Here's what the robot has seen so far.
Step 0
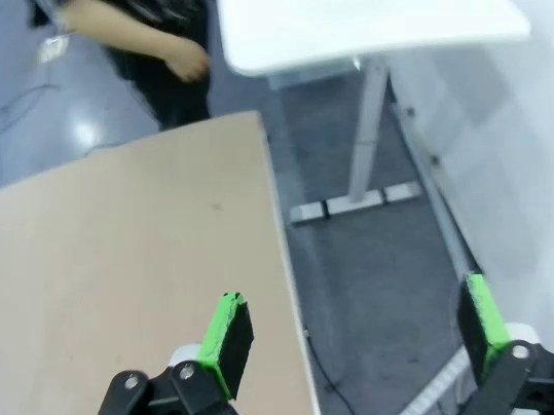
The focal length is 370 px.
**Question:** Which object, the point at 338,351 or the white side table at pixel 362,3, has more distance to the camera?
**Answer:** The point at 338,351.

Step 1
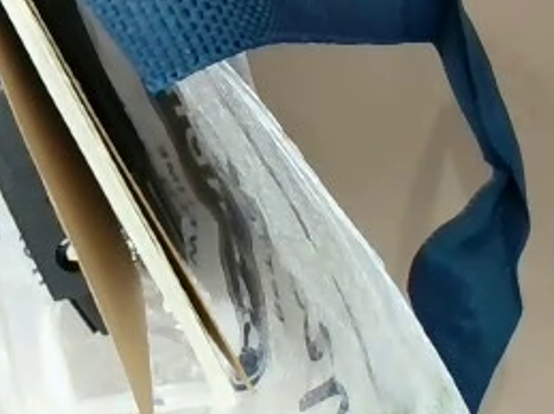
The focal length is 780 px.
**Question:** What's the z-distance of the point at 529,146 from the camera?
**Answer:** About 0.280 m.

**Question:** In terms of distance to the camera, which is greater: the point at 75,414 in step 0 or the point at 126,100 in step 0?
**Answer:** The point at 126,100 in step 0.

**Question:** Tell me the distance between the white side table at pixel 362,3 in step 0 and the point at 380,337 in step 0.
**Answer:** About 0.972 m.

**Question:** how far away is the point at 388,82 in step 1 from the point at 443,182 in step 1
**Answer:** About 0.044 m.

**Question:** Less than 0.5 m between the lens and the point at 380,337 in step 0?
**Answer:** No.

